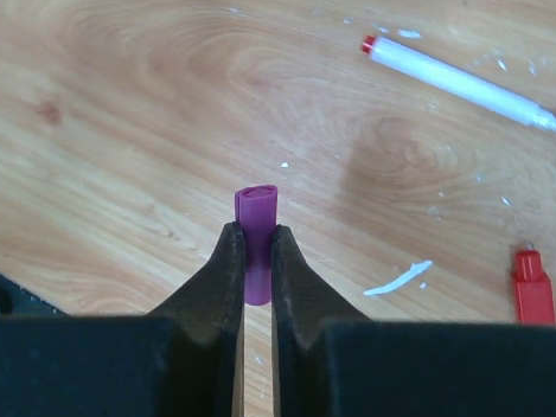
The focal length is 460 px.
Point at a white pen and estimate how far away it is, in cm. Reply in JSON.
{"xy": [384, 52], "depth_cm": 18.6}
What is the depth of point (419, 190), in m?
0.198
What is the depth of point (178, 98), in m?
0.233
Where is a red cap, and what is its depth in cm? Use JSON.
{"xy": [532, 287], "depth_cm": 17.7}
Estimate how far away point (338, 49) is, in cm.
20.1
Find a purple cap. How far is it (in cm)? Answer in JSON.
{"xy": [256, 204], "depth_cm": 13.4}
